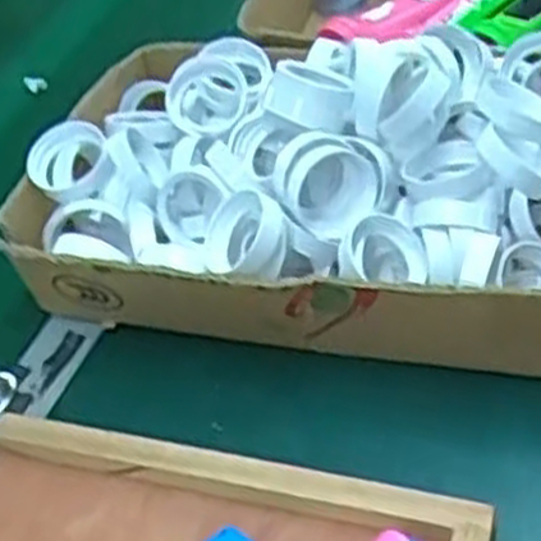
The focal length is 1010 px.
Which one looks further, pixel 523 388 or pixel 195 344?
pixel 195 344

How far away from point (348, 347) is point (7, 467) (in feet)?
0.694

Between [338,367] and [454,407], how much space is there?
0.077 metres

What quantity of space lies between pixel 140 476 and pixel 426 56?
0.990 ft

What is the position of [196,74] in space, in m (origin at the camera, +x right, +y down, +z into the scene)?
(-0.049, -0.132, 0.704)

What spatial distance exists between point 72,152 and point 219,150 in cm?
11.2

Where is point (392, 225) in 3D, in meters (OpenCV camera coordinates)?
(0.072, -0.026, 0.596)

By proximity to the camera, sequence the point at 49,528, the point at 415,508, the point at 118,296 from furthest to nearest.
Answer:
1. the point at 118,296
2. the point at 49,528
3. the point at 415,508

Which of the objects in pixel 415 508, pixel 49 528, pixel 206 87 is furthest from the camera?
pixel 206 87

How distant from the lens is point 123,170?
66.4 cm

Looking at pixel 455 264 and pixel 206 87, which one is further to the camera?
pixel 206 87

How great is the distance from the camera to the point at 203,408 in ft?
2.018

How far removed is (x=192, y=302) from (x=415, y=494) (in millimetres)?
182

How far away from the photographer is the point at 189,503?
1.829 ft

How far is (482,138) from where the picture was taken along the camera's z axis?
0.593 metres

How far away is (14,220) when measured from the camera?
2.146ft

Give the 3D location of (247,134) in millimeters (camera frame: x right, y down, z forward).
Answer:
(-14, -85, 645)

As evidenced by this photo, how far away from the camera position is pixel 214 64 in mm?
700

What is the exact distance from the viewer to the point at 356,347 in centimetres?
60.8

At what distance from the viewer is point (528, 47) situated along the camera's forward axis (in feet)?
2.172

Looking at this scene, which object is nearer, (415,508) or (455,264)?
(415,508)

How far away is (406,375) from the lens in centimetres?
60.5

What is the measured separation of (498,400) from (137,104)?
34.9cm
